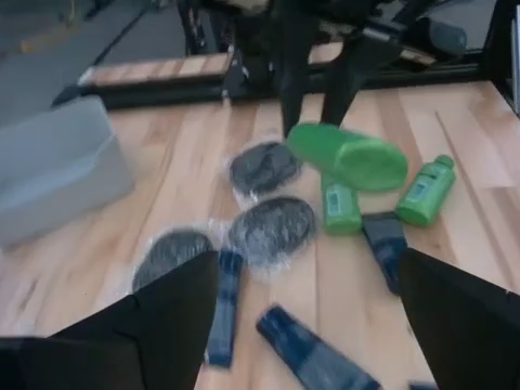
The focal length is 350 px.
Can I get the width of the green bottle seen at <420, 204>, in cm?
approximately 3.5 cm
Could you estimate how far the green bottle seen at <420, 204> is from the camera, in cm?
approximately 35.4 cm
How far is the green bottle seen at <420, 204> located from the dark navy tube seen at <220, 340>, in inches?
approximately 9.1 in
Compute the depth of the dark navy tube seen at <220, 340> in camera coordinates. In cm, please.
approximately 29.7 cm
